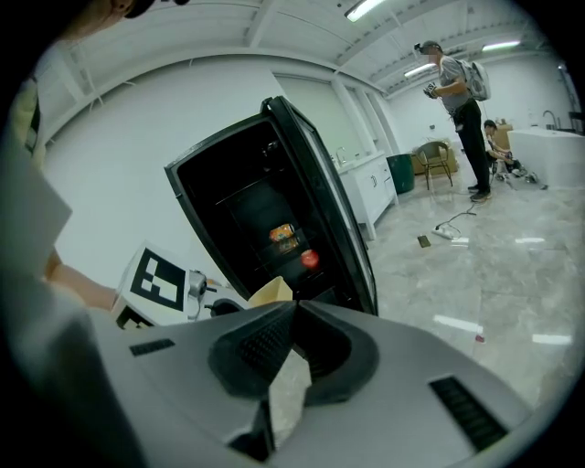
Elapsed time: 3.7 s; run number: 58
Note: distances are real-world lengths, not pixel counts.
Q1. I'd like to know the distance between the spot at pixel (278, 251) and the spot at pixel (301, 126).
A1. Approximately 0.54 m.

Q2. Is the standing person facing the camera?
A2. No, the standing person is turned side-on to the camera.

Q3. Estimate the camera's range to the container at (271, 291).
A3. Approximately 0.31 m.

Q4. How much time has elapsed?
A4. The elapsed time is 3.7 s.

Q5. The spot at pixel (418, 259) is how far from the camera?
A5. Approximately 0.80 m.

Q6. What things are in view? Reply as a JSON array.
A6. ["gripper", "open black mini fridge", "orange cans", "red item", "black-and-white marker", "standing person", "person down low", "backpack", "chair", "green bin", "white cabinets", "power strip", "ceiling lights"]

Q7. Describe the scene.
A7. A gripper is in front of an open black mini fridge with a few items inside, in a bright white room. In the background, one person stands wearing a backpack while another is down low near some equipment. The floor is shiny and grey, with a chair, a green bin and white cabinets further back.

Q8. How far from the spot at pixel (418, 259) is the container at (271, 291)?
A8. Approximately 1.06 m.

